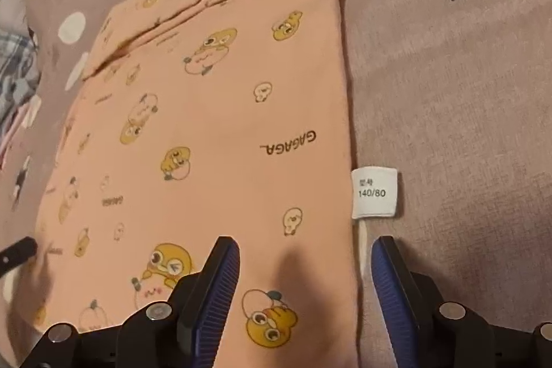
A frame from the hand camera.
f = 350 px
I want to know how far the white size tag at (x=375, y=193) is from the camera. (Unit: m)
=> I'd say 0.136 m.
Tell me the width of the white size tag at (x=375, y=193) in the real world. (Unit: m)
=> roughly 0.018 m
